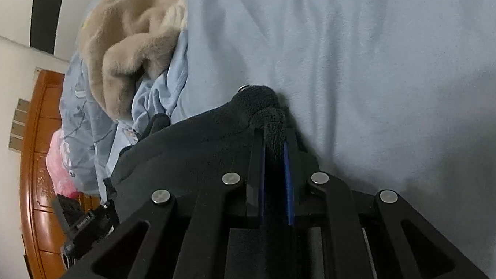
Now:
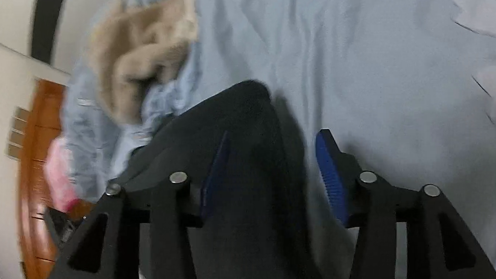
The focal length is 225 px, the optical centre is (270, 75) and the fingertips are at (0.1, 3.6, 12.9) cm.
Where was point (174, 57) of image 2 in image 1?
[159, 50]
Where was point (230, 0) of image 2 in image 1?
out of view
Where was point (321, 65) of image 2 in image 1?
[336, 64]
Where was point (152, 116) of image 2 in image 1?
[140, 114]
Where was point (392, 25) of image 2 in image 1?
[432, 17]
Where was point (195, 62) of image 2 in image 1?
[184, 56]
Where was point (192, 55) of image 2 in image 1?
[181, 46]
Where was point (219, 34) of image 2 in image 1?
[209, 22]
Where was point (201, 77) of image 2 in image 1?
[189, 74]
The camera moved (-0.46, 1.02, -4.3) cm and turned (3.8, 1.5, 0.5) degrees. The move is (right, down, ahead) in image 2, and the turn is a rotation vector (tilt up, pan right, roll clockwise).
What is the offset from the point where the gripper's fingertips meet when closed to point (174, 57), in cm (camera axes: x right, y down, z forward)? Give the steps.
Same point in image 1: (159, 50)
Lens distortion: too large to triangulate
Estimated depth: about 27.1 cm
Right of the camera: about -12.5 cm
Down from the camera: about -2.3 cm
Offset = (right, down, depth) - fingertips = (-12.5, -2.3, 27.1) - (0.1, 3.6, 12.9) = (-12.6, -5.9, 14.2) cm
Between the fingers? no
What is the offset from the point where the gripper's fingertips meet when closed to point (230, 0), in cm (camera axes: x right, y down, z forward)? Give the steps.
Same point in image 1: out of view, so can't triangulate
Estimated depth: about 24.6 cm
Right of the camera: about -4.6 cm
Down from the camera: about -8.6 cm
Offset = (right, down, depth) - fingertips = (-4.6, -8.6, 24.6) - (0.1, 3.6, 12.9) = (-4.7, -12.2, 11.7) cm
Between the fingers? no
